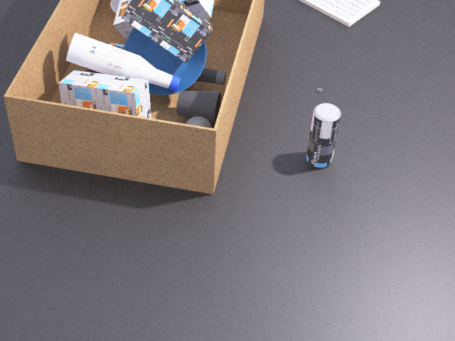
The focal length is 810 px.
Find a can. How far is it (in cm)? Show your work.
Position in the image: (323, 135)
Endpoints: (310, 133), (336, 137)
Size in the image = √((336 − 310)² + (137 − 133)²) = 26 px
True size ≈ 5.1 cm
Depth = focal length × true size ÷ size in the image = 810 × 5.1 ÷ 26 = 158.9 cm
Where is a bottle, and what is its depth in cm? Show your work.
Position in the image: (116, 62)
Endpoints: (69, 46), (178, 84)
Size in the image = √((178 − 69)² + (84 − 46)²) = 115 px
True size ≈ 23.1 cm
Depth = focal length × true size ÷ size in the image = 810 × 23.1 ÷ 115 = 162.7 cm
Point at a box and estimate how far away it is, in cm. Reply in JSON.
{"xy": [169, 25], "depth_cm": 164.2}
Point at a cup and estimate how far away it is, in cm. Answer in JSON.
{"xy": [199, 104], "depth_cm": 166.0}
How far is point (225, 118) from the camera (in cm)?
156.7
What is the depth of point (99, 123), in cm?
149.6
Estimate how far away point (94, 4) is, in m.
1.932
